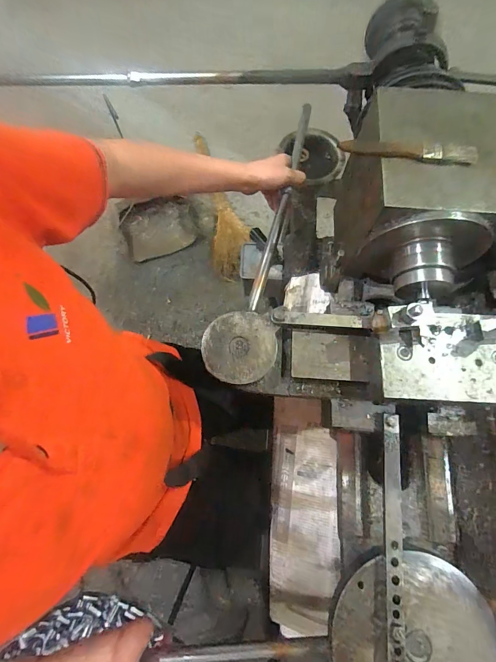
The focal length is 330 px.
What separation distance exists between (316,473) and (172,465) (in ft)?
0.75

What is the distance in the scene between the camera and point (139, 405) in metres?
0.37

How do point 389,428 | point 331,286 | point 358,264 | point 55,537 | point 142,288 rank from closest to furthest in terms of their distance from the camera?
point 55,537, point 389,428, point 358,264, point 331,286, point 142,288

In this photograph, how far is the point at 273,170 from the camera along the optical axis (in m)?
0.52

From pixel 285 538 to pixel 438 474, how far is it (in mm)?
253

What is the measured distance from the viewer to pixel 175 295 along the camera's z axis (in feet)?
4.68

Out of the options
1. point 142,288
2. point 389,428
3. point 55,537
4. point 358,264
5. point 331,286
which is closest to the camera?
point 55,537

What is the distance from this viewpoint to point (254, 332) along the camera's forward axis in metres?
0.46

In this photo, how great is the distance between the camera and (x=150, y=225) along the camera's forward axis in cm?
150.6

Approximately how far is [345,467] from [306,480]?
0.10 metres

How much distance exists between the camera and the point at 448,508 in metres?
0.43

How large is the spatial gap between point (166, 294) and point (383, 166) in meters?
1.16

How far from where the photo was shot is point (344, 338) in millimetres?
466

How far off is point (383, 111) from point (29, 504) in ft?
1.66

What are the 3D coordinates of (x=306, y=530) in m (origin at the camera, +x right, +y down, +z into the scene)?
(0.091, 0.309, 0.518)

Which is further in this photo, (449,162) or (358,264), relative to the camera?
(358,264)

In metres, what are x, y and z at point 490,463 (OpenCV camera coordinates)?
(0.407, 0.221, 0.559)

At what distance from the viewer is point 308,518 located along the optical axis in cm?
52.1

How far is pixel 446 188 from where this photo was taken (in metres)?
0.37

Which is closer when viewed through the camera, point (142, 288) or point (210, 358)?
point (210, 358)

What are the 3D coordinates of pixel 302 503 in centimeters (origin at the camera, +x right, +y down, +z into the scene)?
(8.7, 27.4, 53.1)

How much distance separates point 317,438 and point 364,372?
0.529 ft

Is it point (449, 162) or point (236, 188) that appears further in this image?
point (236, 188)
